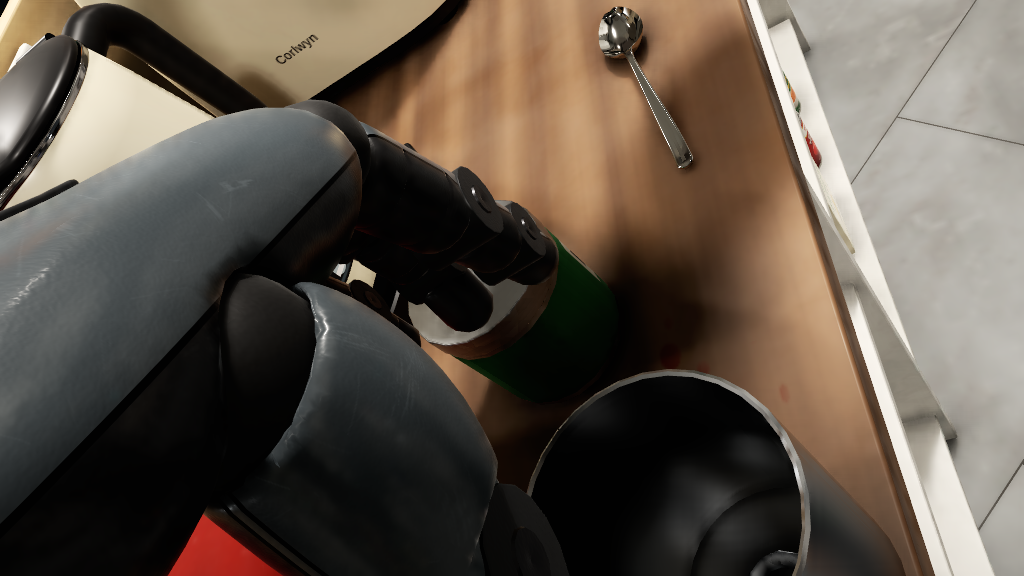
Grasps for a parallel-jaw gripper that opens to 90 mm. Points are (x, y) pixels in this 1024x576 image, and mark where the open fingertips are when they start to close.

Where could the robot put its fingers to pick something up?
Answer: [[629, 107], [674, 80]]

